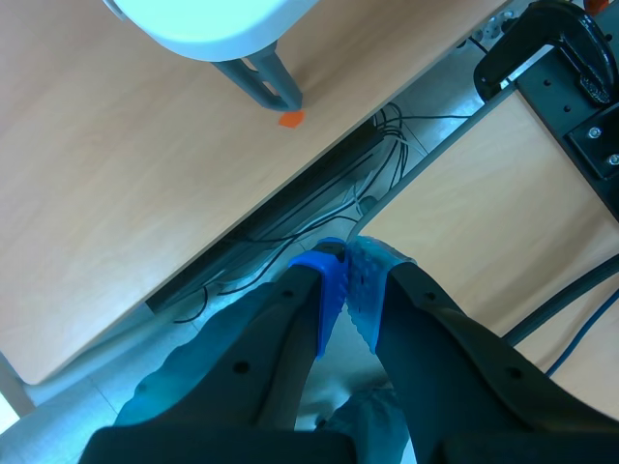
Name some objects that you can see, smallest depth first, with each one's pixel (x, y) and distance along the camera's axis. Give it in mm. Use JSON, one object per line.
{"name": "white plastic stool", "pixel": [240, 38], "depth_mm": 195}
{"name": "orange tape piece", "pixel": [291, 120], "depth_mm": 416}

